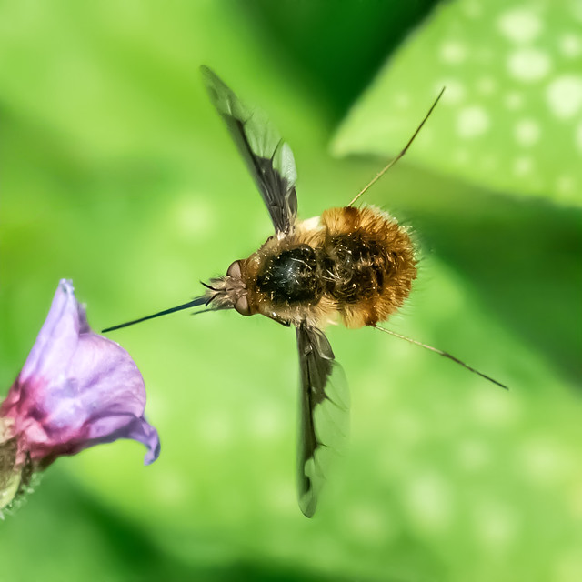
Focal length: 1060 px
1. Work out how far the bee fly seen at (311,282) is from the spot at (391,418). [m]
0.018 m
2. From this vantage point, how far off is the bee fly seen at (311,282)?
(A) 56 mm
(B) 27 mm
(A)
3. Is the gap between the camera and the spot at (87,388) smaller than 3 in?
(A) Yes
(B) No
(A)
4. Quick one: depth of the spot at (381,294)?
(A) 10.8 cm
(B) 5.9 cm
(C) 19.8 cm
(B)
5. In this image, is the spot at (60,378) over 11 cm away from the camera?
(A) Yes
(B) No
(B)
